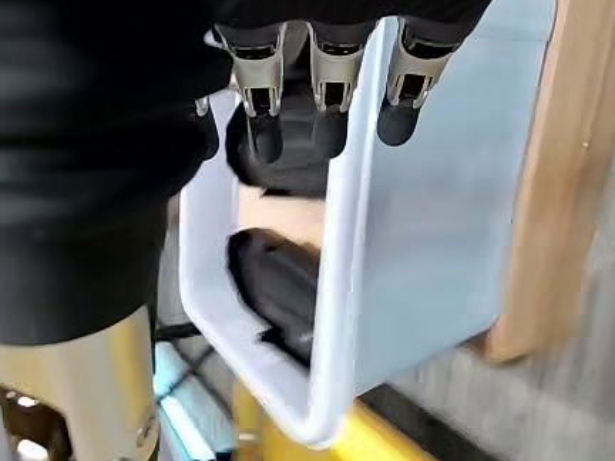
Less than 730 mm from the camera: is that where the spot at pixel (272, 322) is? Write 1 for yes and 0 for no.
1

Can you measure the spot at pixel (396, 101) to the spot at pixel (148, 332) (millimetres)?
108 mm

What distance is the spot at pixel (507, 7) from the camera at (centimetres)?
35.9 cm

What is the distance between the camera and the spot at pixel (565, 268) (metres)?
0.509 m

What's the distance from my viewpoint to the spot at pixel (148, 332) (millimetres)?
74 mm

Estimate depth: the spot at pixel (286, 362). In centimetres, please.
46.1 cm

